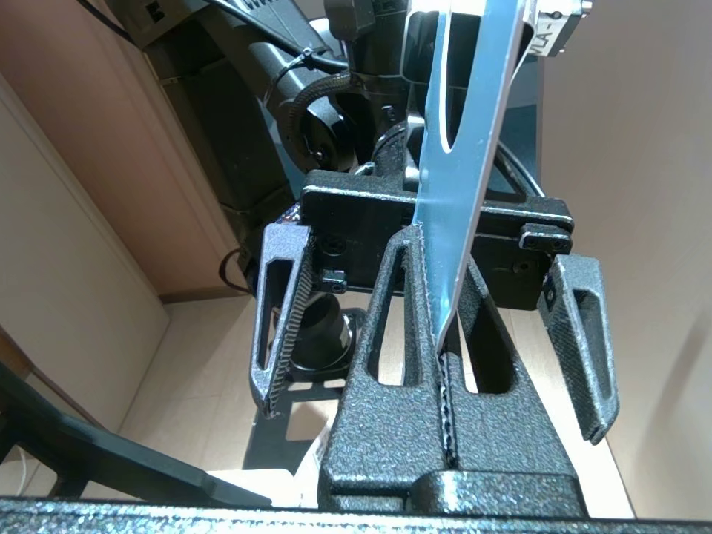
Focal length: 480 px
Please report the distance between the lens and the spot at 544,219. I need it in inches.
8 in
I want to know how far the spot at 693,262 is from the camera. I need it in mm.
510 mm
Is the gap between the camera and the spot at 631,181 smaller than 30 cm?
no
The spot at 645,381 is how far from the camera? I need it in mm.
702 mm
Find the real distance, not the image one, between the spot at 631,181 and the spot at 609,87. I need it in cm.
14 cm
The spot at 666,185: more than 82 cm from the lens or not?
no
